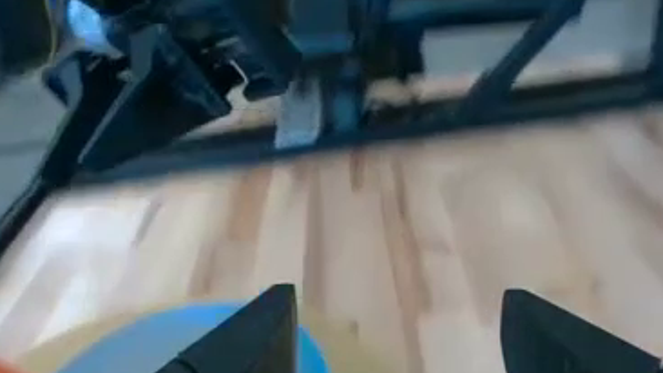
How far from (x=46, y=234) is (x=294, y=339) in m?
0.591

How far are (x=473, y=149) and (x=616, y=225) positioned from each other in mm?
181

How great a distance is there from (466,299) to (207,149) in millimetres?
371

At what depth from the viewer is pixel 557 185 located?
53.8cm

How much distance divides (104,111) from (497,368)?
11.38 inches

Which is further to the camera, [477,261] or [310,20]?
[310,20]

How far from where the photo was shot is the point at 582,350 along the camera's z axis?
0.253 ft

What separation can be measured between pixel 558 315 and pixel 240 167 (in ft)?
1.948

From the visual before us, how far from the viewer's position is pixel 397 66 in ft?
3.069

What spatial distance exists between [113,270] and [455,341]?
31.7cm

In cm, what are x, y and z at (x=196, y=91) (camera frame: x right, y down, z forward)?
(-7.1, -5.0, 31.4)

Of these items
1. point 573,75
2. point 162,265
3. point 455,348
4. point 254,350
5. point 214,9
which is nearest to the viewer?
point 254,350

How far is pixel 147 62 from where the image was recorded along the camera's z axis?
30.1 cm

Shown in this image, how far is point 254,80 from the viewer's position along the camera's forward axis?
0.316m

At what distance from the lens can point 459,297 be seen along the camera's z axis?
17.12 inches

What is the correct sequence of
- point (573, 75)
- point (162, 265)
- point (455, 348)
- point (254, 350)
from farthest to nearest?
point (573, 75), point (162, 265), point (455, 348), point (254, 350)

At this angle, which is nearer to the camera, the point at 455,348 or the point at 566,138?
the point at 455,348

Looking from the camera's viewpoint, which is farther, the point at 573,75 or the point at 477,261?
the point at 573,75

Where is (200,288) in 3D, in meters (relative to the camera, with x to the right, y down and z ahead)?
(-0.110, 0.086, 0.495)

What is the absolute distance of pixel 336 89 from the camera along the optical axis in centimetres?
65.6

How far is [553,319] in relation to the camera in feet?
0.291

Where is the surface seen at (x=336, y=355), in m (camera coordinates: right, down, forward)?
(0.003, 0.117, 0.401)

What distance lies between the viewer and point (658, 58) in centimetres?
61.9
